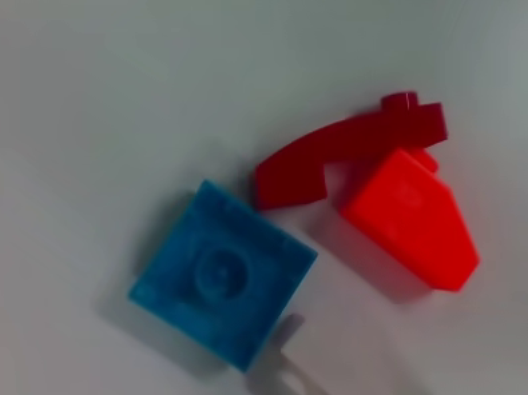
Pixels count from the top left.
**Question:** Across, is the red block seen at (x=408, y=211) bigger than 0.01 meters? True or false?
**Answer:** True

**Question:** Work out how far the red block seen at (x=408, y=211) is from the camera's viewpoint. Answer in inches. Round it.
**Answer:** Around 7 inches

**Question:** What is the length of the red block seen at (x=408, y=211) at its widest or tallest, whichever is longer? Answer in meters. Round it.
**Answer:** Around 0.03 meters

